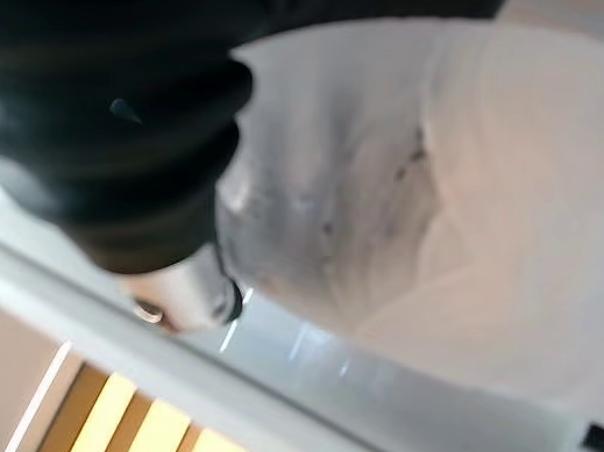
Tell me the distance between the camera and the spot at pixel (467, 24).
=> 10.2 cm
From the camera, how far is the spot at pixel (409, 310)?
=> 10.9 cm
Which has the lower depth value, the spot at pixel (504, 311) or the spot at pixel (215, 202)?
=> the spot at pixel (215, 202)
I need the actual distance from the spot at pixel (431, 198) to the spot at pixel (215, 202), not the on-screen one.
=> 6.0 cm
